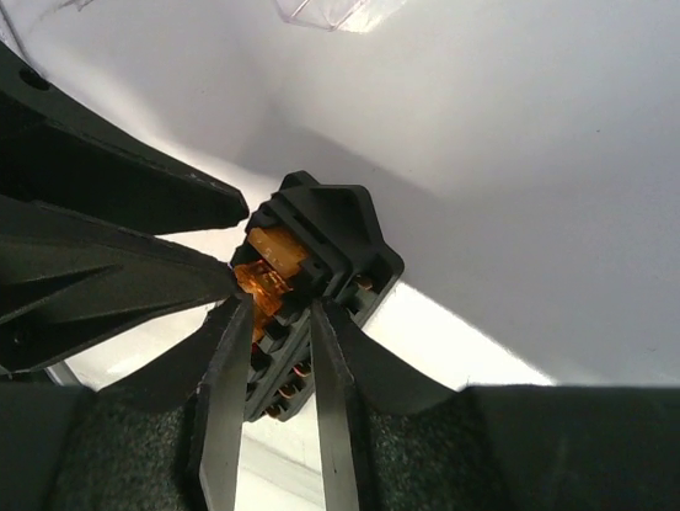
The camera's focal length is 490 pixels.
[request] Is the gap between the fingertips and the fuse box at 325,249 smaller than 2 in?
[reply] Yes
